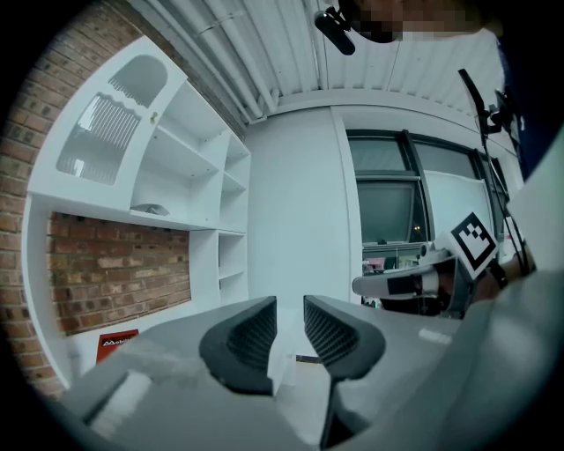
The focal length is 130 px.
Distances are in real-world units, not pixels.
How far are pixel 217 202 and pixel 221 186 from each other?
3.65 inches

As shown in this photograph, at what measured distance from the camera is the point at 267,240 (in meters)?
1.168

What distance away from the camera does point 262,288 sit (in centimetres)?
113.6

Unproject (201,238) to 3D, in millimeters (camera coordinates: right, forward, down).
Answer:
(-446, 641, 59)

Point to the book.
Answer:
(117, 342)

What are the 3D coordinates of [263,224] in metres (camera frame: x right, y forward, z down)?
(-0.190, 1.193, -0.028)

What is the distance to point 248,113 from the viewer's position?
112.6 cm

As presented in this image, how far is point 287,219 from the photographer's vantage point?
44.97 inches

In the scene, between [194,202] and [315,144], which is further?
[315,144]

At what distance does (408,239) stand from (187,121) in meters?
2.284

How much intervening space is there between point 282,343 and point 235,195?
3.017 feet

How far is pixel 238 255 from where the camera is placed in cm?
87.0

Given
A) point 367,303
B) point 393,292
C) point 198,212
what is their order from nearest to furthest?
1. point 393,292
2. point 198,212
3. point 367,303

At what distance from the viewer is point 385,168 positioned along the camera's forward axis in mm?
1328

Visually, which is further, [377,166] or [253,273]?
[377,166]

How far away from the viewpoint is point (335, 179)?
1.084 metres

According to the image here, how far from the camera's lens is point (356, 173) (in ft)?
4.164

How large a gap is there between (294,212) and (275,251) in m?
0.376
